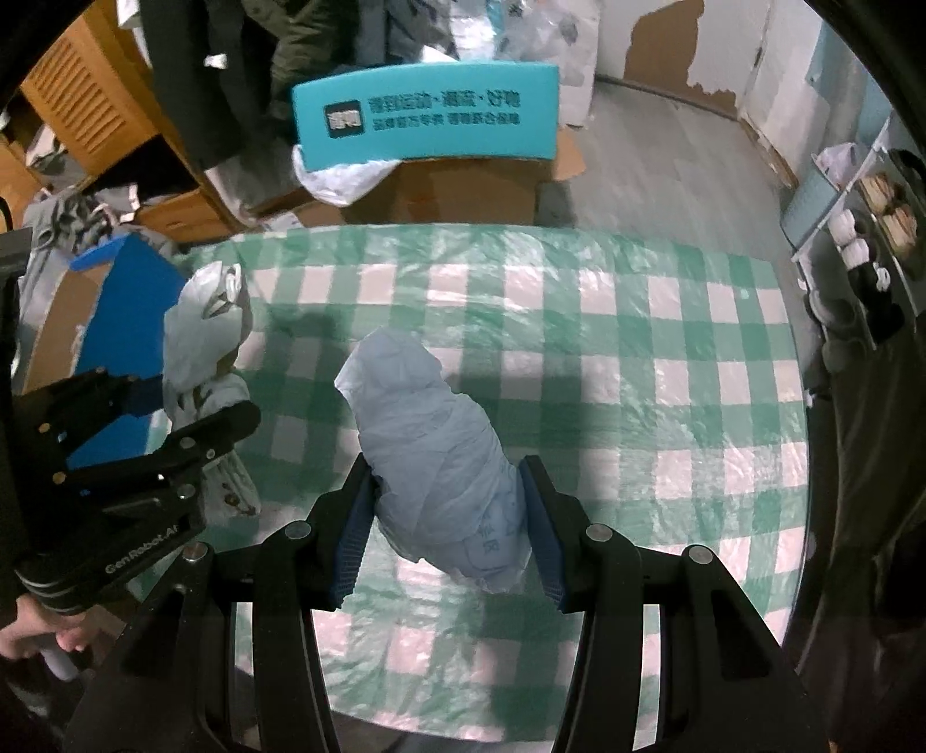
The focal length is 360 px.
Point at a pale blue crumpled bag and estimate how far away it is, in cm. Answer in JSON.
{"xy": [434, 452], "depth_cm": 9.6}
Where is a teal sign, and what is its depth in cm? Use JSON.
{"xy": [428, 110], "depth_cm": 35.2}
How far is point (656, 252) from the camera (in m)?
0.25
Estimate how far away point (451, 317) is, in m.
0.27
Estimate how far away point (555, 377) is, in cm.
25.1
